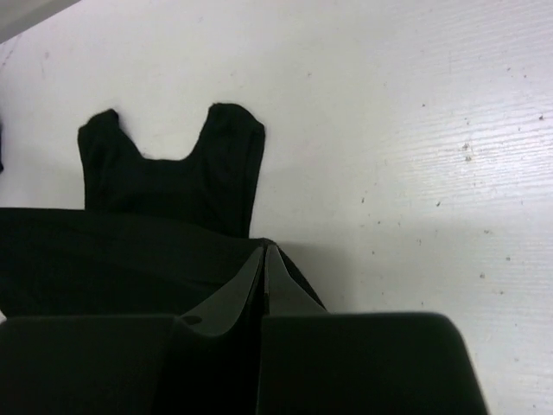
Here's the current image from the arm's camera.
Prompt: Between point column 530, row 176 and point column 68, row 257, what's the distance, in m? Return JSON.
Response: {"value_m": 0.411}

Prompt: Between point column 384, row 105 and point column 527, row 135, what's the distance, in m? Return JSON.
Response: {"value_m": 0.093}

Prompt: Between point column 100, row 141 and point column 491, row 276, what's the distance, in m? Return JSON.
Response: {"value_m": 0.392}

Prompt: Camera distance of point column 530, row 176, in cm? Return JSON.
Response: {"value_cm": 21.3}

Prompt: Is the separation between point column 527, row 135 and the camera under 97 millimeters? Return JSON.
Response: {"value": false}

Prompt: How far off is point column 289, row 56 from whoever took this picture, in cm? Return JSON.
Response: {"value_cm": 28.5}

